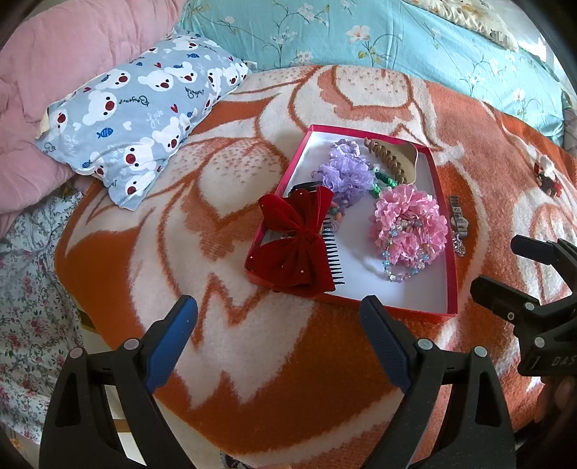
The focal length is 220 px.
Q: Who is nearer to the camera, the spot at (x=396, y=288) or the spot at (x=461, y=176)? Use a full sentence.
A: Of the spot at (x=396, y=288) and the spot at (x=461, y=176), the one in front from the camera's view is the spot at (x=396, y=288).
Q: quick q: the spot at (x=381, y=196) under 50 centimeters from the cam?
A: Yep
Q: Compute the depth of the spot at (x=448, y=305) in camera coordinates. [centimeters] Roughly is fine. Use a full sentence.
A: The estimated depth of the spot at (x=448, y=305) from the camera is 17 centimeters.
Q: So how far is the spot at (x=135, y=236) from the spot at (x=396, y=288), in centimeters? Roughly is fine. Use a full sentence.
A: The distance separating the spot at (x=135, y=236) and the spot at (x=396, y=288) is roughly 35 centimeters.
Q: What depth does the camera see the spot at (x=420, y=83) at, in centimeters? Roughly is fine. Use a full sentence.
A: The spot at (x=420, y=83) has a depth from the camera of 38 centimeters.
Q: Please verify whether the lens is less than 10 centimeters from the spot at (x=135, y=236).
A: Nope
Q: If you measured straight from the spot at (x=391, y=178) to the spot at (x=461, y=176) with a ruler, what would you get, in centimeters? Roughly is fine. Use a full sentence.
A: The straight-line distance between the spot at (x=391, y=178) and the spot at (x=461, y=176) is 18 centimeters.
